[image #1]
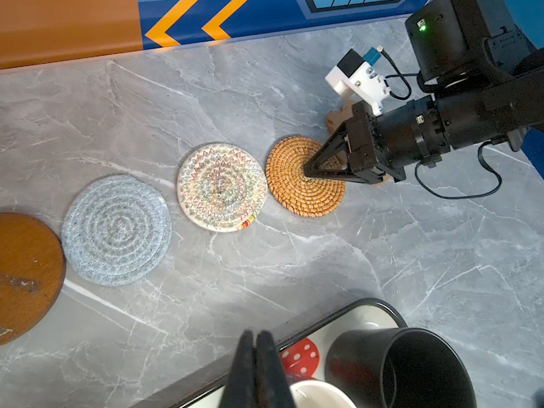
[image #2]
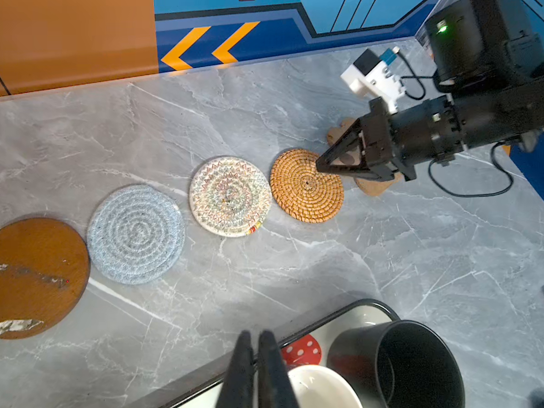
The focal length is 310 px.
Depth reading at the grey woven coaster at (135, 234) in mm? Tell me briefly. Maybe 345 millimetres.
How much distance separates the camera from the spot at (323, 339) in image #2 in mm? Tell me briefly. Maybe 359 millimetres.
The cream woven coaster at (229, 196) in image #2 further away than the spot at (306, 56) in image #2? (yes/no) no
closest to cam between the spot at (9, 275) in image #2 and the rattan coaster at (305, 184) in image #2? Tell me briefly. Looks like the spot at (9, 275) in image #2.
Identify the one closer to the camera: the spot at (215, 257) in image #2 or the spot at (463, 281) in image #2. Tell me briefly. It's the spot at (215, 257) in image #2.
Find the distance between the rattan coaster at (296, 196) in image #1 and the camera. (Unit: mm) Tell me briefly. About 383 millimetres from the camera.
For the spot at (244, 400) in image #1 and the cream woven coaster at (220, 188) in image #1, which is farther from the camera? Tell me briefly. The cream woven coaster at (220, 188) in image #1 is further.
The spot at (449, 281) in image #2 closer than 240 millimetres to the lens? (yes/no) no
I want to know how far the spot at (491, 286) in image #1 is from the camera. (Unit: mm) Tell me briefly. About 426 millimetres from the camera.
